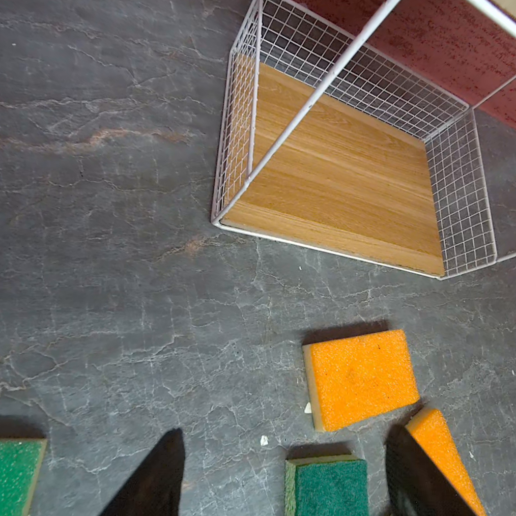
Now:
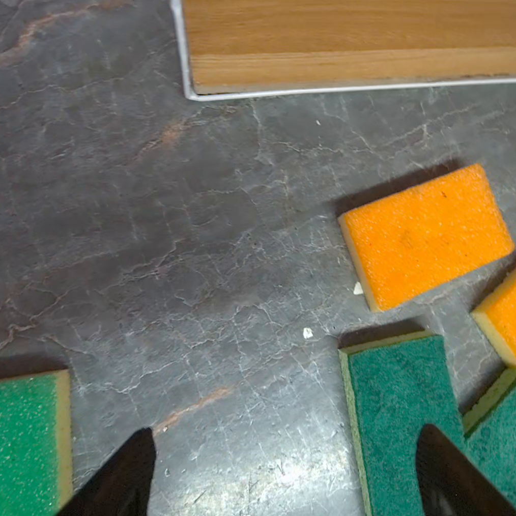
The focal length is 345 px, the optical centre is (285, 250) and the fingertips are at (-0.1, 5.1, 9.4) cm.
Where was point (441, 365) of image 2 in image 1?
[363, 487]
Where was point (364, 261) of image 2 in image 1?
[319, 387]
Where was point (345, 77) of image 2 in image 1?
[325, 243]
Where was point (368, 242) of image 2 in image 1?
[325, 372]
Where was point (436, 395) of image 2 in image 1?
[356, 513]
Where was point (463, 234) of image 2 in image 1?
[388, 380]
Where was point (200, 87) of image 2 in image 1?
[226, 220]
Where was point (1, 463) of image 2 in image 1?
out of view
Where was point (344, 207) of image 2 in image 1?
[309, 339]
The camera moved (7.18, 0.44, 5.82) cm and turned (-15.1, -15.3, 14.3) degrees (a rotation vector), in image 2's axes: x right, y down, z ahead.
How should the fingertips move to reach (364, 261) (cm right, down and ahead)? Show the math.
Match in image 1: (319, 387)
Lens distortion: small
Without the rotation = (319, 387) rotated by (15.1, 15.3, -14.3) degrees = (434, 272)
Shift in x = 434 - 364 = 70 px
Pixels from centre = 434 - 285 = 149 px
Depth = (focal length * move right - pixels from centre * move ahead) / shift = (345 * 7.18 - 149 * 5.82) / 70 = (2477.1 - 867.18) / 70 = 1609.92 / 70 = 23.0 cm
Right of the camera = (x - centre x) * depth / focal length = (364 - 285) * 23.0 / 345 = 5.3 cm
Down from the camera = (y - centre y) * depth / focal length = (261 - 250) * 23.0 / 345 = 0.7 cm
From the fingertips = (right, down, depth) - fingertips = (5.3, 0.7, 23.0) - (-0.1, 5.1, 9.4) = (5.4, -4.4, 13.6) cm
Would closing now pinch that exact spot? no
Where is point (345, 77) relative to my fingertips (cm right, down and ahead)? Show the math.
Match in image 1: (325, 243)
Lens distortion: small
Without the rotation = (325, 243) rotated by (15.1, 15.3, -14.3) degrees = (412, 122)
Shift in x = 412 - 345 = 67 px
Pixels from centre = 412 - 285 = 127 px
Depth = (focal length * move right - pixels from centre * move ahead) / shift = (345 * 7.18 - 127 * 5.82) / 67 = (2477.1 - 739.14) / 67 = 1737.96 / 67 = 25.9 cm
Right of the camera ~ 4.5 cm
Down from the camera ~ -12.2 cm
From the fingertips = (right, down, depth) - fingertips = (4.5, -12.2, 25.9) - (-0.1, 5.1, 9.4) = (4.6, -17.3, 16.5) cm
Would closing now pinch that exact spot? no
